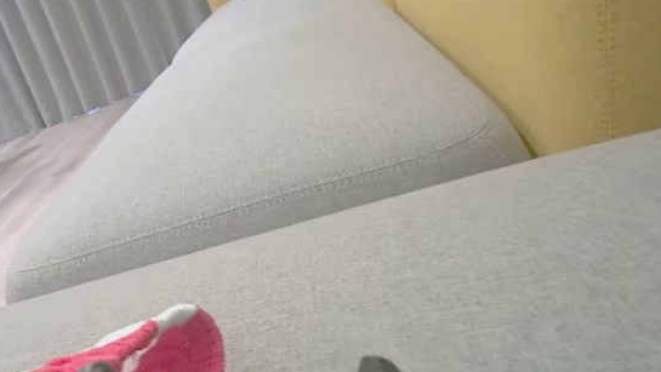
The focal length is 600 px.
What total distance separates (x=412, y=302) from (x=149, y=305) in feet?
0.500

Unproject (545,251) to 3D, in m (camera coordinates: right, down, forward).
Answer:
(0.091, 0.029, 0.275)

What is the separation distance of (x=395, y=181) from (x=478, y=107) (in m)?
0.123

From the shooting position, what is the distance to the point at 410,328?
0.790 ft

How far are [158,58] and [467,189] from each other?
3.538 metres

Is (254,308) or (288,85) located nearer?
(254,308)

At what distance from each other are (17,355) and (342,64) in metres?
0.598

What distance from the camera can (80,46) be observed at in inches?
141.54

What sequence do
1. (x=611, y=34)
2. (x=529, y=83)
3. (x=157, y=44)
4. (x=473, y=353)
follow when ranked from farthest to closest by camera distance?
(x=157, y=44) > (x=529, y=83) > (x=611, y=34) > (x=473, y=353)

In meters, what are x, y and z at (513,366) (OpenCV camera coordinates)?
(0.063, 0.062, 0.208)

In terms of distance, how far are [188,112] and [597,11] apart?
1.608 feet

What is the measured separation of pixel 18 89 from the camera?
11.935 feet

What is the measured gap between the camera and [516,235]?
29.5cm

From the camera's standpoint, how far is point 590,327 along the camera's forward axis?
0.718ft

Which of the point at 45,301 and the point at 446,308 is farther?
the point at 45,301

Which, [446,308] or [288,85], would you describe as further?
[288,85]

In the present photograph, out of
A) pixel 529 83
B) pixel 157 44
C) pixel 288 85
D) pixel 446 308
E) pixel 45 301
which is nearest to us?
pixel 446 308

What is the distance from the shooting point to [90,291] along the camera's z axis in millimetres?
384

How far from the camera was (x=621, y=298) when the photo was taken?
231 millimetres

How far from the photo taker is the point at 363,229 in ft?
1.160

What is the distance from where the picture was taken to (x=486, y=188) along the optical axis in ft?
1.191

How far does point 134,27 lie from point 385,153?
3.363 metres

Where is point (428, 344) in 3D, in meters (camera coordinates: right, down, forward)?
(0.038, 0.060, 0.229)
